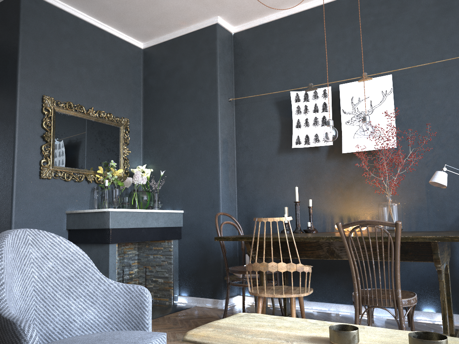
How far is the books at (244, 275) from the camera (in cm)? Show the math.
Edge pixels: (233, 274), (258, 276)
Physical size ≈ 23.4 cm
Apparent size = √((258 - 233)² + (276 - 274)²) = 25 px
Focal length ≈ 400 px
Depth = focal length × physical size / apparent size = 400 × 23.4 / 25 = 374.4 cm
